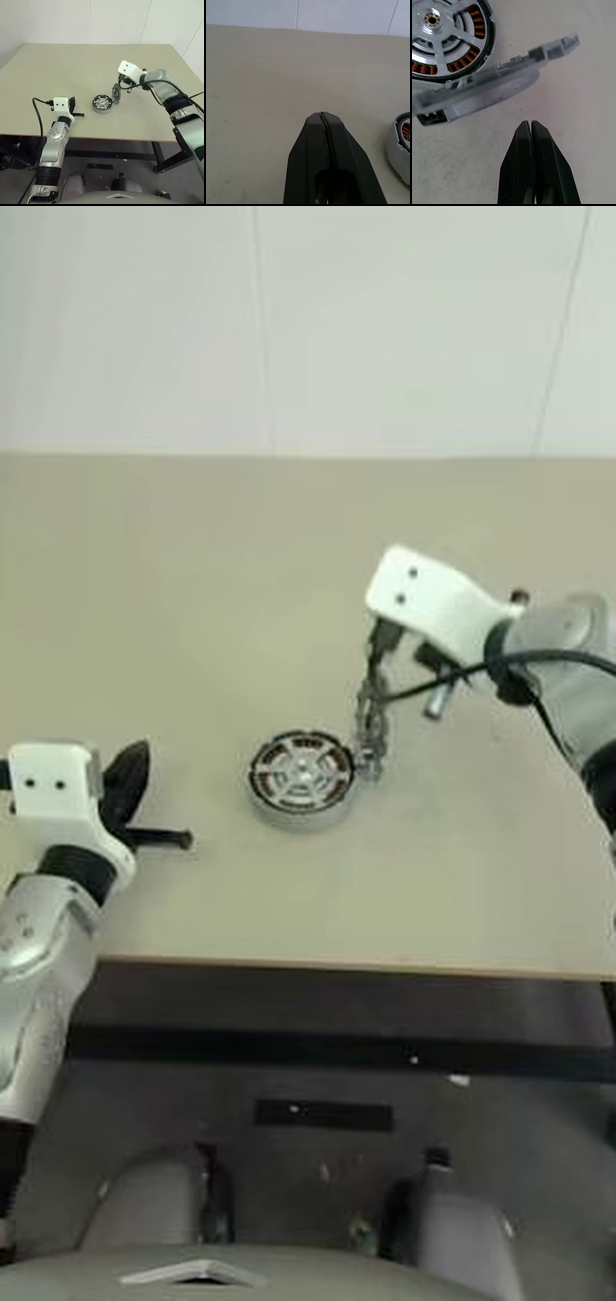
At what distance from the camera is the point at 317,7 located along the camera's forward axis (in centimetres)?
57.9

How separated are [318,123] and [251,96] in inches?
6.36

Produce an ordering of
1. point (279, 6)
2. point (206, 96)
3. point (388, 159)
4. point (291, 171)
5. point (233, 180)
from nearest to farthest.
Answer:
1. point (291, 171)
2. point (233, 180)
3. point (388, 159)
4. point (206, 96)
5. point (279, 6)

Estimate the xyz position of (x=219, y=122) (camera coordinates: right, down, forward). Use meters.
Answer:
(-0.094, 0.022, 0.173)

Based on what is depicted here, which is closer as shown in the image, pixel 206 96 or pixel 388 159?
pixel 388 159

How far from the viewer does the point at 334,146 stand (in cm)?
6.5

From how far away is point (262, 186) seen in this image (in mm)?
115

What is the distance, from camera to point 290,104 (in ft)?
0.694

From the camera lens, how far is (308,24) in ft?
1.969

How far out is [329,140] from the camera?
6.8 centimetres

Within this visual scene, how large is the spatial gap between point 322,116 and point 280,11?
580mm

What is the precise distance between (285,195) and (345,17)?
670mm

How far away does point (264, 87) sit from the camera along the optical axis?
24.0cm

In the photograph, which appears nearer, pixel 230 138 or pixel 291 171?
pixel 291 171

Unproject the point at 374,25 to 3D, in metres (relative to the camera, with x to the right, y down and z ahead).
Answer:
(0.256, -0.298, 0.652)

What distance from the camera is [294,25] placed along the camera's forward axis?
593 mm

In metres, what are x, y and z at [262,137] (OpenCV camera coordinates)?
(-0.044, 0.035, 0.161)

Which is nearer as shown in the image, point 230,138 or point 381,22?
point 230,138

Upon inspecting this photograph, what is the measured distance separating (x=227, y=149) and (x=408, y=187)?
15.8cm

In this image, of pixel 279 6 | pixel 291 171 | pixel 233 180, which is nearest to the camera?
pixel 291 171

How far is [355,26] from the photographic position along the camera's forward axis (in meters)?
0.639

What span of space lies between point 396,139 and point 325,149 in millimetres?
112

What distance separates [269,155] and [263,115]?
0.195 feet
